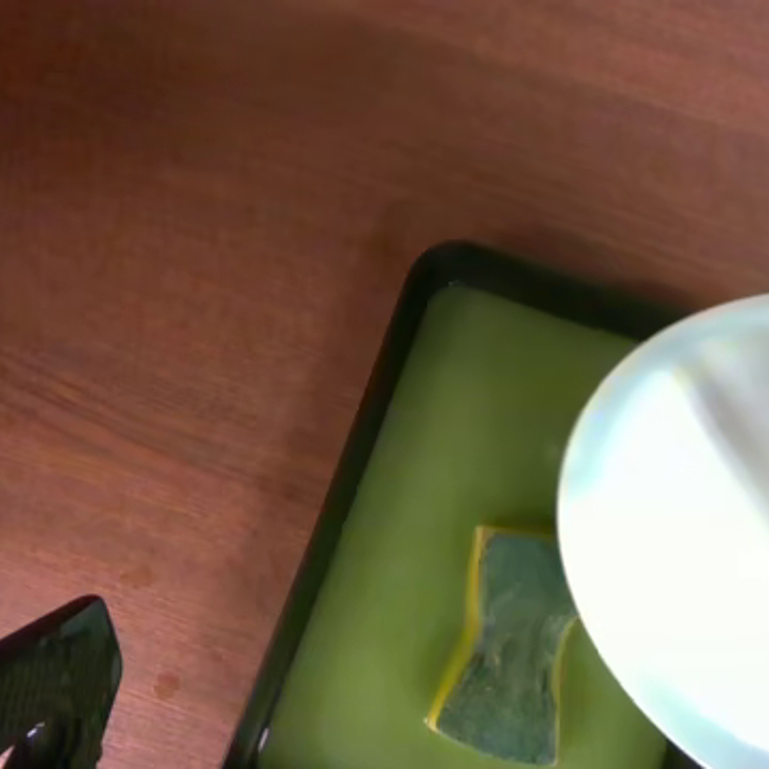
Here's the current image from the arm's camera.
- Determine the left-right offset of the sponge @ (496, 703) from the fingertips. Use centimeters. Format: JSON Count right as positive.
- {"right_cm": 1.5}
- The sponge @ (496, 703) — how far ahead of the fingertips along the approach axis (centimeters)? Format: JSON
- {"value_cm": 13.4}
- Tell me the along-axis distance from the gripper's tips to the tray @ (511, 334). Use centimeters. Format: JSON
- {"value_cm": 25.8}
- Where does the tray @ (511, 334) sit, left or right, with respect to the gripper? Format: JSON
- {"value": "right"}
